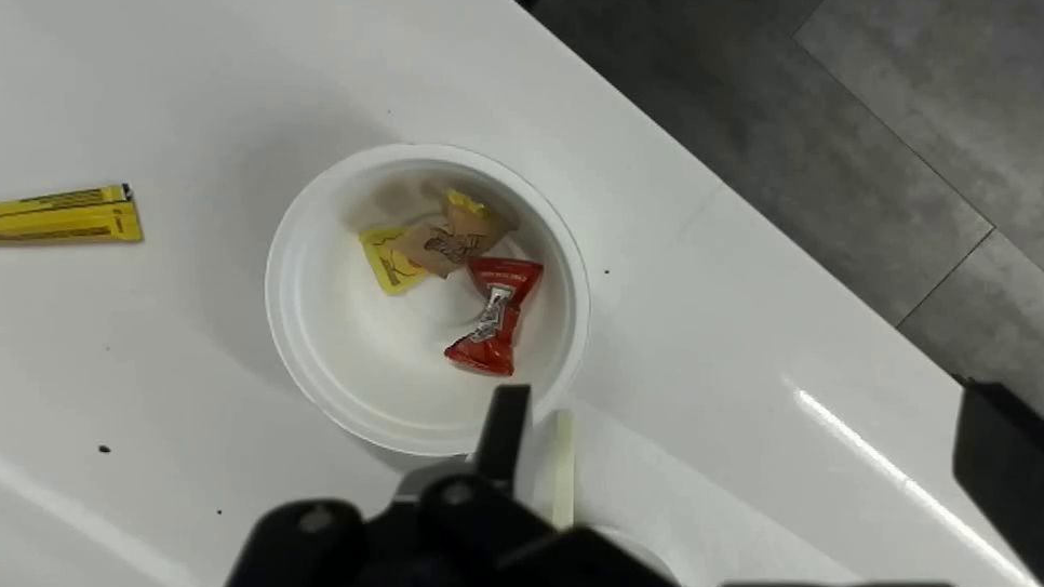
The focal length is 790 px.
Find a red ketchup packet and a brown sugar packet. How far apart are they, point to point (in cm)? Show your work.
Red ketchup packet: pixel (505, 277), depth ≈ 41.9 cm
Brown sugar packet: pixel (433, 244), depth ≈ 39.6 cm
Gap in the image plane ≈ 3.6 cm
Depth gap = 41.9 − 39.6 = 2.3 cm
Straight-line distance = √(gap in the image plane² + depth gap²) = √(3.6² + 2.3²) = 4.3 cm
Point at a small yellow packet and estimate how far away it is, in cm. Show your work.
Pixel: (400, 274)
Edge pixels: (379, 228), (409, 288)
Apparent size = √((409 − 379)² + (288 − 228)²) = 67 px
True size ≈ 3.5 cm
Depth = focal length × true size ÷ apparent size = 790 × 3.5 ÷ 67 = 41.3 cm
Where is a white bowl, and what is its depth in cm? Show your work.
Pixel: (361, 338)
Edge pixels: (283, 360), (568, 232)
Apparent size = √((568 − 283)² + (360 − 232)²) = 312 px
True size ≈ 15.6 cm
Depth = focal length × true size ÷ apparent size = 790 × 15.6 ÷ 312 = 39.5 cm
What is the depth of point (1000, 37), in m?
1.262
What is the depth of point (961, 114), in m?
1.299
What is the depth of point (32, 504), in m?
0.475
